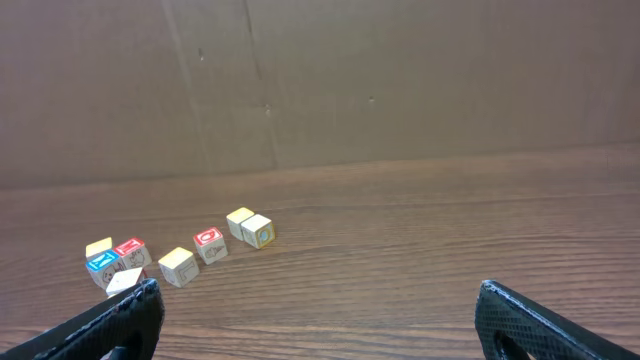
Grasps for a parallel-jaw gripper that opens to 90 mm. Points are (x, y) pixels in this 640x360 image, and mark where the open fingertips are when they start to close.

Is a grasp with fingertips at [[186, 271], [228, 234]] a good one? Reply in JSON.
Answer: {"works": false, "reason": "blocked"}

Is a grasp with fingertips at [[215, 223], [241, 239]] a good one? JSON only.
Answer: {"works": false, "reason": "misses"}

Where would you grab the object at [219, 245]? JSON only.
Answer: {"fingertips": [[188, 250], [237, 255]]}

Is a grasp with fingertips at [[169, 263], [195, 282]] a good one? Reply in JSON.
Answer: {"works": true}

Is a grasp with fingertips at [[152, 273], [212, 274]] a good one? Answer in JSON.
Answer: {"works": true}

